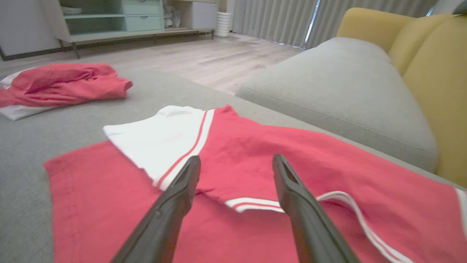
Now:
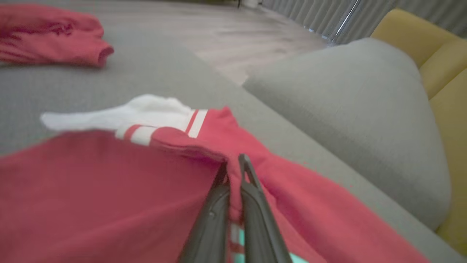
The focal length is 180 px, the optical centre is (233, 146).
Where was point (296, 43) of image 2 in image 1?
[271, 57]
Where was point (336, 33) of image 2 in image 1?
[305, 41]
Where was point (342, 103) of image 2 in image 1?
[320, 91]
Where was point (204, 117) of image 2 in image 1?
[212, 114]
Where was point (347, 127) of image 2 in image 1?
[329, 108]
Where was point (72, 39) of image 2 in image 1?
[100, 81]
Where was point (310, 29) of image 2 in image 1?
[281, 43]
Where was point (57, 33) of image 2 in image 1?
[86, 79]
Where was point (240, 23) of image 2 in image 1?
[218, 51]
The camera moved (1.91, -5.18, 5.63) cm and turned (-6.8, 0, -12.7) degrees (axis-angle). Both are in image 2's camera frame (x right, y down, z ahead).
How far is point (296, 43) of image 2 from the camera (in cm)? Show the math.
In image 1: (271, 57)
Lens distortion: small
Without the rotation = (271, 57) rotated by (6.8, 0, 12.7) degrees = (296, 40)
Parallax in y = 40 - 43 = -3 px, too small to triangulate
Depth by eye ≈ 215.8 cm
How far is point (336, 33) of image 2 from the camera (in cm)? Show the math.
In image 1: (305, 41)
Lens distortion: small
Without the rotation = (305, 41) rotated by (6.8, 0, 12.7) degrees = (336, 31)
Parallax in y = 31 - 33 = -2 px, too small to triangulate
Depth by eye ≈ 285.2 cm
